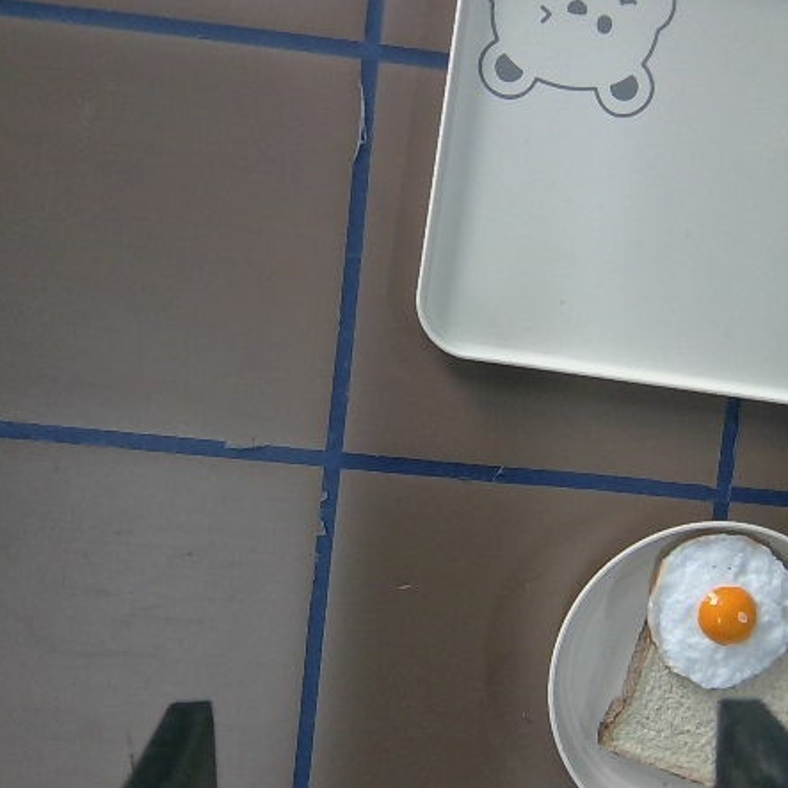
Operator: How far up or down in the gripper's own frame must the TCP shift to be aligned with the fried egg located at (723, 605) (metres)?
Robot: Down: 0.082 metres
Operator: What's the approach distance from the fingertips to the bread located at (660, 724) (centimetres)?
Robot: Approximately 32.1 centimetres
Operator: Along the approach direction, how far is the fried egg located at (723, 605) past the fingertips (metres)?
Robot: Approximately 0.312 metres
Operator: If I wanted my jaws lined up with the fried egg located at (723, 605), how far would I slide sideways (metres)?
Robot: Right: 0.175 metres
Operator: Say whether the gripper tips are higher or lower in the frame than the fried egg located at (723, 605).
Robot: Lower
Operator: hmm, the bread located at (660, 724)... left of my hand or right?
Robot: Right
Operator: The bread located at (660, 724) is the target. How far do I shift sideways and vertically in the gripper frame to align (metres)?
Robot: Right: 0.145 metres, down: 0.159 metres
